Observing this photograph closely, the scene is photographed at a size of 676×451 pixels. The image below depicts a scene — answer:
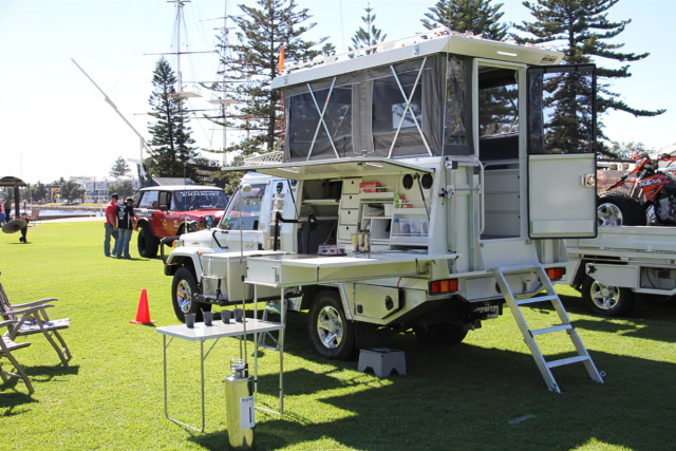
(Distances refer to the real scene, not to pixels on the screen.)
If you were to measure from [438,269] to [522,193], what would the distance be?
158 cm

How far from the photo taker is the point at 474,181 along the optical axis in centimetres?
696

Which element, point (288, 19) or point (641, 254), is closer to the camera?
point (641, 254)

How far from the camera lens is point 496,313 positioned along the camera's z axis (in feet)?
24.4

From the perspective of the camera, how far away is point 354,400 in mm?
6219

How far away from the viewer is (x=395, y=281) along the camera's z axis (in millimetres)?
6848

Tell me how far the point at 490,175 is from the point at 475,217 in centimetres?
124

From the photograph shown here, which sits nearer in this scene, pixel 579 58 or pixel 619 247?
pixel 619 247

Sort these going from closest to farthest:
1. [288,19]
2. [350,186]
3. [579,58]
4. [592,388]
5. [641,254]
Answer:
1. [592,388]
2. [350,186]
3. [641,254]
4. [579,58]
5. [288,19]

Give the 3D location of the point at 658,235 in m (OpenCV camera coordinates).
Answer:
(4.43, 0.13, 9.55)

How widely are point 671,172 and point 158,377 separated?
940cm

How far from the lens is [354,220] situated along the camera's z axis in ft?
25.0

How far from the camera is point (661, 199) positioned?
10.5 meters

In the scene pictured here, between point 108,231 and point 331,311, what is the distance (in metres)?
14.0

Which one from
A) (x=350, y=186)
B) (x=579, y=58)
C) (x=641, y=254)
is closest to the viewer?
(x=350, y=186)

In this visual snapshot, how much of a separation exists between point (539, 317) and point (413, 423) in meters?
5.26

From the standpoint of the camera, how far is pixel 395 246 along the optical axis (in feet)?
23.1

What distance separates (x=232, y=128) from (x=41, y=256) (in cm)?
1685

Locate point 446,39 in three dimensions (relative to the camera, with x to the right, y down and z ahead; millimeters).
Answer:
(1065, -1830, 6797)

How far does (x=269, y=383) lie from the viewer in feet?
22.3

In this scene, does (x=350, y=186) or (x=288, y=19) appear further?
(x=288, y=19)

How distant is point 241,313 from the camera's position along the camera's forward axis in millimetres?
6023

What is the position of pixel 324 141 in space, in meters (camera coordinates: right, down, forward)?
(-0.16, -1.02, 8.34)
